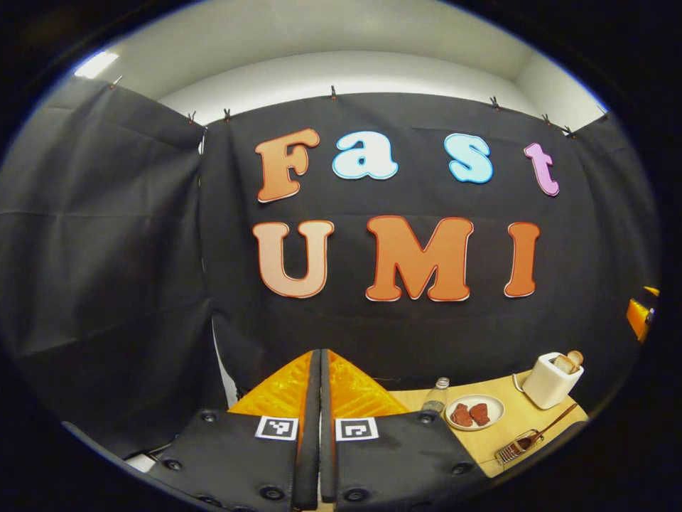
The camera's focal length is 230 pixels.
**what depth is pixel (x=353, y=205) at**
764 mm.

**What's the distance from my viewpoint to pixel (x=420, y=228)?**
716 mm.

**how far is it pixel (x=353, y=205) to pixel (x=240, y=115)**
851 mm.

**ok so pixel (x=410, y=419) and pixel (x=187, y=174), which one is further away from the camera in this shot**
Pixel (x=187, y=174).

